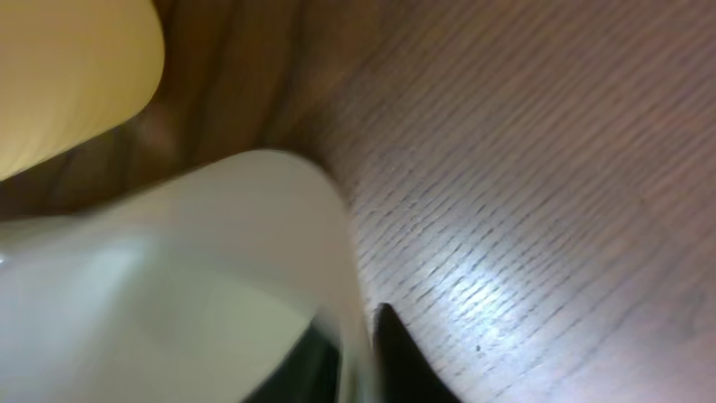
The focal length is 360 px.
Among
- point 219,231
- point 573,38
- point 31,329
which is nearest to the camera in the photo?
point 573,38

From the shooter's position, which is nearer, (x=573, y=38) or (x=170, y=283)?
(x=573, y=38)

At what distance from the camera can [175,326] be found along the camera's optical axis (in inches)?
6.19

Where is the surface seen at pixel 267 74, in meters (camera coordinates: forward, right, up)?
(0.123, -0.030, 0.043)

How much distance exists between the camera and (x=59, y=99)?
0.256 ft

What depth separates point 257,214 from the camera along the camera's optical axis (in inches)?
5.34

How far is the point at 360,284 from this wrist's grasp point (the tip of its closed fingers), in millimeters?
55

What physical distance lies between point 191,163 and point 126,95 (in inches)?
1.41

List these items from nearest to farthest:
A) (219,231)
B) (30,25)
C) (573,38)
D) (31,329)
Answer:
1. (30,25)
2. (573,38)
3. (219,231)
4. (31,329)

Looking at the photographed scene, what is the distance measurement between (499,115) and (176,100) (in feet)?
0.371

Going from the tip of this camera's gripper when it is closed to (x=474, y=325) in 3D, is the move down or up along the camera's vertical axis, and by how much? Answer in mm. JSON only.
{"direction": "down", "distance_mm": 19}

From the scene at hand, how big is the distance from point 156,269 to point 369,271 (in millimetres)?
86

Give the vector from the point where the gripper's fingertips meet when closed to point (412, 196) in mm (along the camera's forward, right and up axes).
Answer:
(42, 22, 36)

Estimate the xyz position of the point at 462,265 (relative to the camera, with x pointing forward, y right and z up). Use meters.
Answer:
(0.146, 0.043, -0.026)

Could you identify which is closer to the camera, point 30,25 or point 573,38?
point 30,25

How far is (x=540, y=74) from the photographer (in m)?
0.120

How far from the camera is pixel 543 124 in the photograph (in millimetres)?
126

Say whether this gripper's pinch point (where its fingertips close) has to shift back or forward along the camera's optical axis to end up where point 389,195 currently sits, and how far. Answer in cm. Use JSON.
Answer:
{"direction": "forward", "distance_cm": 4.2}

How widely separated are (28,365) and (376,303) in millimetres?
159

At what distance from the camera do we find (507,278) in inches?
5.80

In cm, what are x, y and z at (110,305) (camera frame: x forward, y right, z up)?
(15.4, -10.5, -4.5)

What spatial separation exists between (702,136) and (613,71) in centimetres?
4.1

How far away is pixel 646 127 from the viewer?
0.410 ft

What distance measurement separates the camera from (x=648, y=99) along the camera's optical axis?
122 mm

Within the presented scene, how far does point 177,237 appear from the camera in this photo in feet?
0.459

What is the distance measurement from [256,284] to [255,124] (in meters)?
0.063

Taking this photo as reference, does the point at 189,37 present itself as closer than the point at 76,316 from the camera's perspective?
Yes
